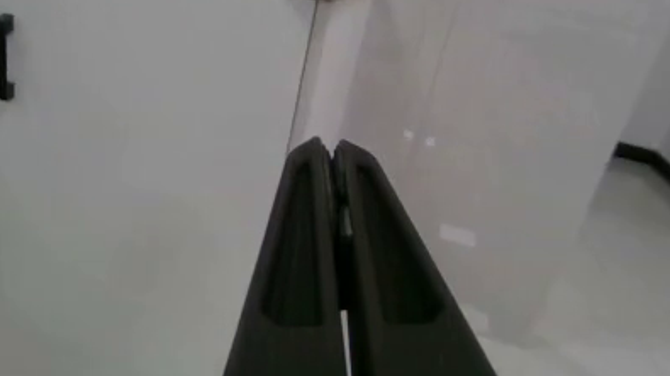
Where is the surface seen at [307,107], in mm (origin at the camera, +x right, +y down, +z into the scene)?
(-34, -97, 669)

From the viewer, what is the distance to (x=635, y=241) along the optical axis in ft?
6.20

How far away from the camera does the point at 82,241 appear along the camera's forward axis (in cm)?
80.8

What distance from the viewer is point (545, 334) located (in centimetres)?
140.4

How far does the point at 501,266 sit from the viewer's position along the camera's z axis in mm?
1353

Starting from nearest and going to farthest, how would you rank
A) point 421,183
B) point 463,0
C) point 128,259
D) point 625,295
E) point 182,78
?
point 182,78, point 128,259, point 463,0, point 421,183, point 625,295

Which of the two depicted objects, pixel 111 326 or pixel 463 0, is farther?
pixel 463 0

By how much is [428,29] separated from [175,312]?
770mm

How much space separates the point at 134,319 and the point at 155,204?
210 mm

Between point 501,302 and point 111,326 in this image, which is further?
point 501,302

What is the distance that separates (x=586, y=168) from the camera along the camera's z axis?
122.3cm

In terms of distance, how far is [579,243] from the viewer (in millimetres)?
1804

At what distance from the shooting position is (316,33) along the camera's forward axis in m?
0.64

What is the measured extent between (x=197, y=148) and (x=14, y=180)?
0.32 m

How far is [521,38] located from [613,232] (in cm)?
103.1

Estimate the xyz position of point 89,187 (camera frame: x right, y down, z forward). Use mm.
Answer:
(-351, -1, 768)

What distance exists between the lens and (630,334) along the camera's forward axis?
146.5 centimetres

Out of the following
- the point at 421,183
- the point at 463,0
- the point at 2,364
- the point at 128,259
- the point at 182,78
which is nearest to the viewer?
the point at 182,78

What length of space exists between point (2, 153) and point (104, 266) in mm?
225

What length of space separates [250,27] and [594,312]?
1.28 m

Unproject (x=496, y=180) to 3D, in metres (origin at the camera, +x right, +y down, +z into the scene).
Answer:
(0.358, -0.018, 1.277)

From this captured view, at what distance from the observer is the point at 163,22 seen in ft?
2.15
